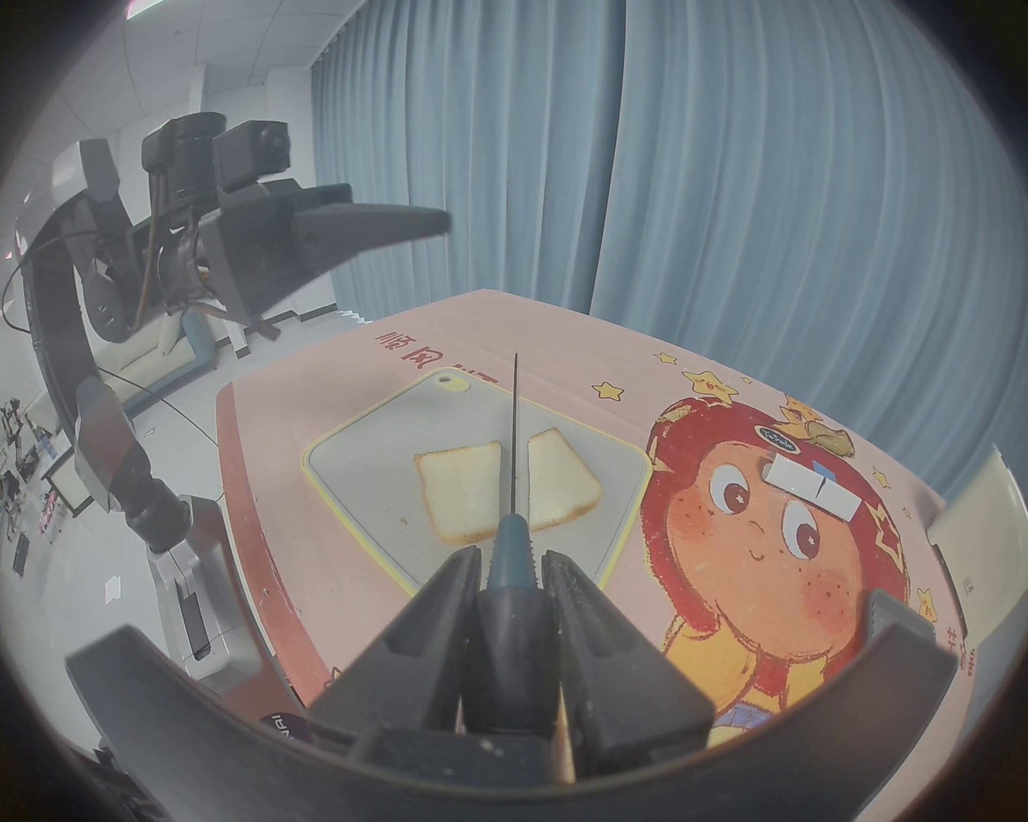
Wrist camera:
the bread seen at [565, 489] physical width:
5.2 cm.
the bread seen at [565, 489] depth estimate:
19.9 cm.
